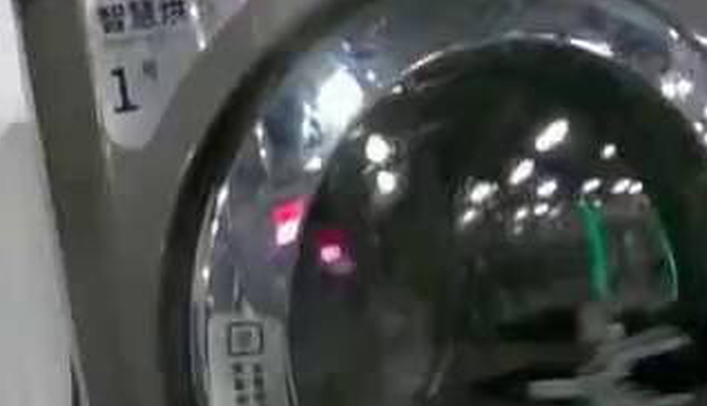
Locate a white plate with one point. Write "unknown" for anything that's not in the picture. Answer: unknown
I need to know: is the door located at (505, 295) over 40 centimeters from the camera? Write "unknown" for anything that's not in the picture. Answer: yes
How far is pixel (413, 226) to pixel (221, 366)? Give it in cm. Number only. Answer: 20.3
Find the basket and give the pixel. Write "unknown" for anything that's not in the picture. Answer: unknown
